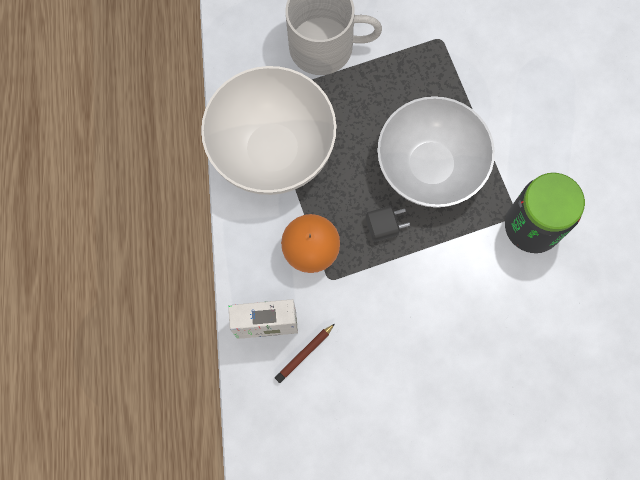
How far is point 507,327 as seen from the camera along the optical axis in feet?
3.46

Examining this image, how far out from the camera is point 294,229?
1023mm

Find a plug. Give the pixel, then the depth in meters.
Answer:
[384,223], 1.064 meters

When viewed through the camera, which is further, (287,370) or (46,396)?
(46,396)

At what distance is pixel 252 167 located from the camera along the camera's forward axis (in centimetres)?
110.3

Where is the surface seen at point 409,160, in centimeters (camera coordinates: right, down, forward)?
(11.6, -10.3, 110.4)

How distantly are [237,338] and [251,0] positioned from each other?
466 millimetres

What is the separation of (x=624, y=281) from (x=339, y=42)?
466 millimetres

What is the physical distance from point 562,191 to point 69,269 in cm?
123.4

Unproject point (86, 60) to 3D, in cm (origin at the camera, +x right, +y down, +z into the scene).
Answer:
(-55.0, -42.3, 200.5)

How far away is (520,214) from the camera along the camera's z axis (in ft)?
3.27

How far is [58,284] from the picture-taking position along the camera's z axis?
187.2cm

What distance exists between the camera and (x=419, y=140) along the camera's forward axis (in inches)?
43.69

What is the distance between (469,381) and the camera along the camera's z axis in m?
1.04

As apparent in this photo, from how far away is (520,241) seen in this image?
41.22 inches

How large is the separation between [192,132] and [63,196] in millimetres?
324

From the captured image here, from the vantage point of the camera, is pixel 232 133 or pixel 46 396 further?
pixel 46 396

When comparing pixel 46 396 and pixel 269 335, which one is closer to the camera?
pixel 269 335
